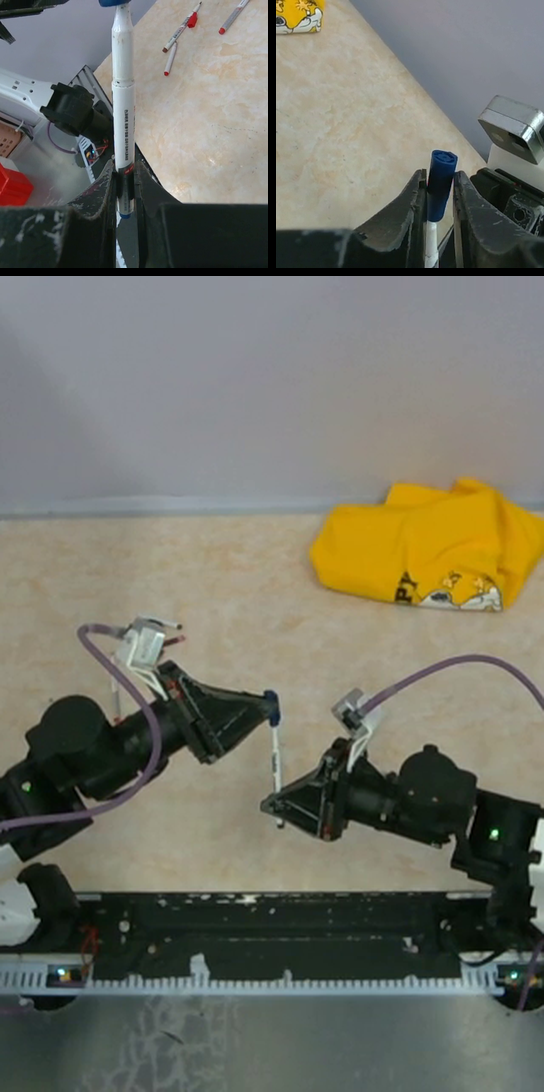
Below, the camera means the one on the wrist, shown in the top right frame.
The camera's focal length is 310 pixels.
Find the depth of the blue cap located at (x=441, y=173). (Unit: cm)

Depth: 14.0cm.

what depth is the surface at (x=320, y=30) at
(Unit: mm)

Approximately 663mm.

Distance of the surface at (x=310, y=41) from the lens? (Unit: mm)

The surface at (x=310, y=41) sits about 627mm away.

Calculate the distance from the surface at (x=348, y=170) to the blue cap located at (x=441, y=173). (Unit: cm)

It's about 38.5cm.

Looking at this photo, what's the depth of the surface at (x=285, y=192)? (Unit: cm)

Roughly 42.6cm from the viewpoint.

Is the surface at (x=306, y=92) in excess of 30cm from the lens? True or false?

True.

